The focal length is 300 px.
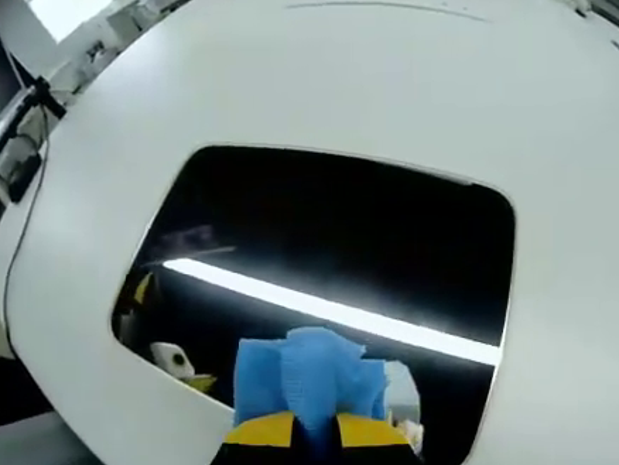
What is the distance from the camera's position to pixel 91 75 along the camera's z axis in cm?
313.2

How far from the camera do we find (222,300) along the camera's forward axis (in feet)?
0.50

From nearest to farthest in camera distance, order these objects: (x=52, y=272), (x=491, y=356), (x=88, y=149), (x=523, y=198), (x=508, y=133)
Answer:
(x=491, y=356) → (x=523, y=198) → (x=508, y=133) → (x=52, y=272) → (x=88, y=149)

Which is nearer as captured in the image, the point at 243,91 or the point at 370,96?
the point at 370,96

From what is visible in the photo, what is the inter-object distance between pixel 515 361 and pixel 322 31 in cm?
36.3

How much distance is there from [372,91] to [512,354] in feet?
0.68

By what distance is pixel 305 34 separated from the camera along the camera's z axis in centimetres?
30.0

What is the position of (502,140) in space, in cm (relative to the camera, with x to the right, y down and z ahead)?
(13.6, -7.1, 17.4)

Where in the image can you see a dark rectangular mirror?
(327, 239)

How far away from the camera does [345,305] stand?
5.46 inches

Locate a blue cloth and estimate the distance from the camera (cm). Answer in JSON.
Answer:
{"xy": [305, 376], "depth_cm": 10.2}

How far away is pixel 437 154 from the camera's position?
0.18 m

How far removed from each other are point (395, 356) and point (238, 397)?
7.3 cm

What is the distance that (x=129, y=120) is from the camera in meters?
0.30

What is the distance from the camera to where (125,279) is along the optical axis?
178 millimetres

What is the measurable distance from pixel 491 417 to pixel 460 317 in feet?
0.17

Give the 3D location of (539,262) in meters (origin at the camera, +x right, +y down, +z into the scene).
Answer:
(0.129, 0.011, 0.131)

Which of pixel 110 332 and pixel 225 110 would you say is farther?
pixel 225 110

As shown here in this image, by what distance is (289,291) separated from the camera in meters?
0.15
